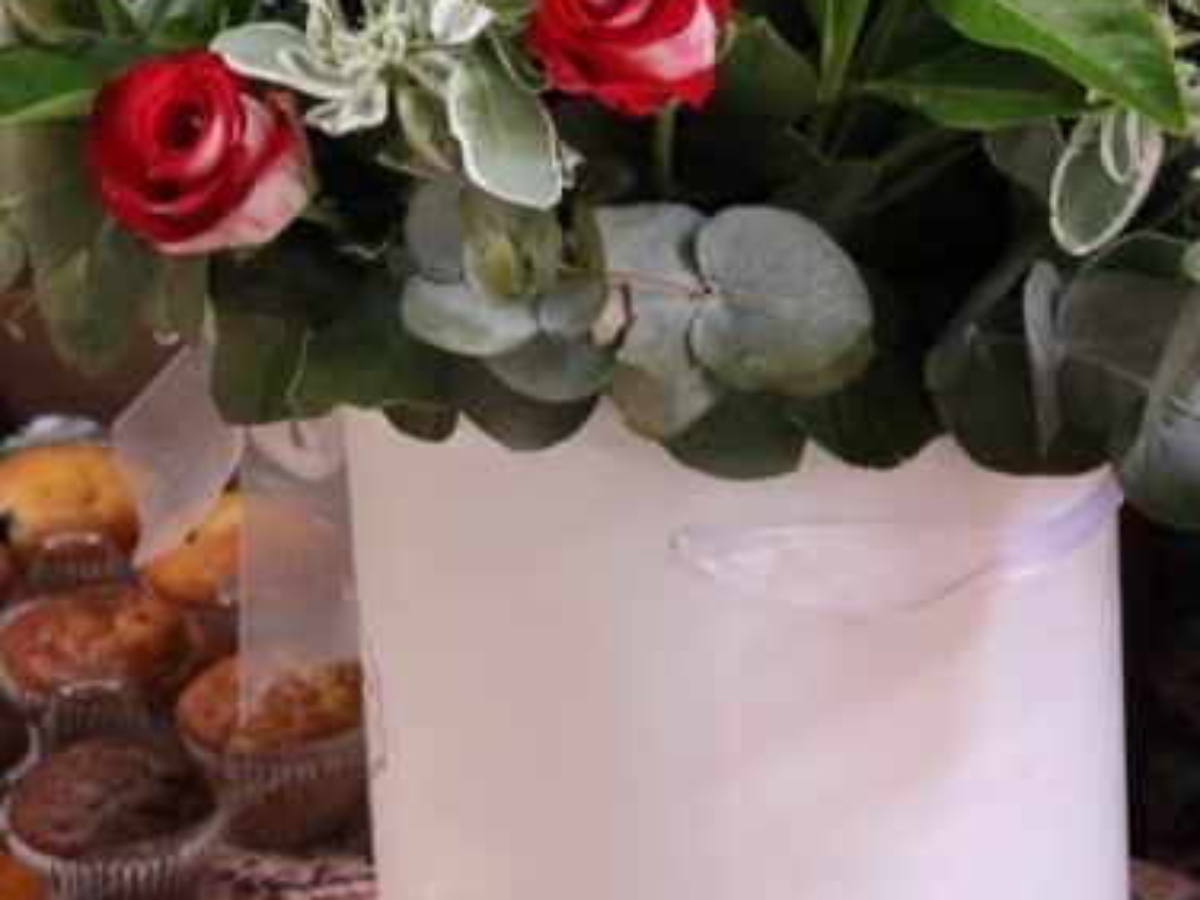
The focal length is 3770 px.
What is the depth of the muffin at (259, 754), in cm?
171.2
